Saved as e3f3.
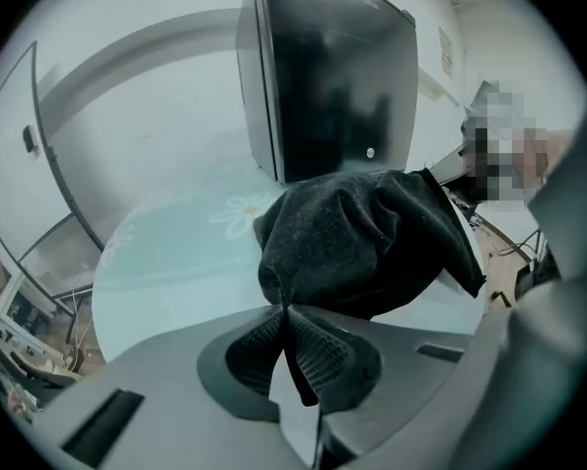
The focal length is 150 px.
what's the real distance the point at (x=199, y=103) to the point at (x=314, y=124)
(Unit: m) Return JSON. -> {"answer_m": 0.714}
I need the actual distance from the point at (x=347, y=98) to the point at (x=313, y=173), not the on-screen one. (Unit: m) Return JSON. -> {"answer_m": 0.160}
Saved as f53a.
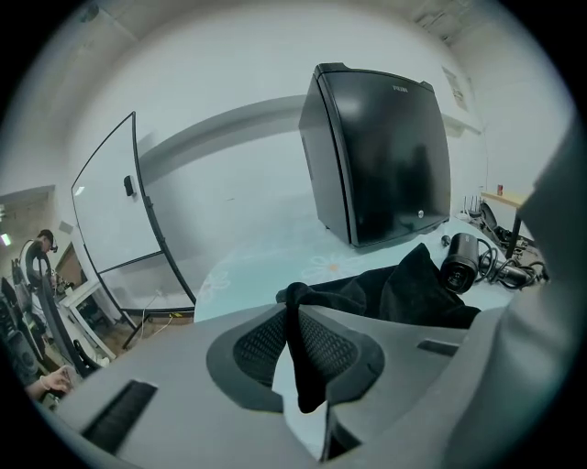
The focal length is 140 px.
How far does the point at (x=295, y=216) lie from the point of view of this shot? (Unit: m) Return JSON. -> {"answer_m": 0.933}
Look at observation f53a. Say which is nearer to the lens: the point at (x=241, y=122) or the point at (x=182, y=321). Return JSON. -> {"answer": "point at (x=241, y=122)"}
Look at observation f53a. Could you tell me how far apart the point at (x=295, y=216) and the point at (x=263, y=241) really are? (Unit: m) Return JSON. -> {"answer_m": 0.377}
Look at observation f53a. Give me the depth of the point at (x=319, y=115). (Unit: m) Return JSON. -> {"answer_m": 0.295}
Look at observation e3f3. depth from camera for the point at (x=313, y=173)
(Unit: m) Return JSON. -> {"answer_m": 0.283}
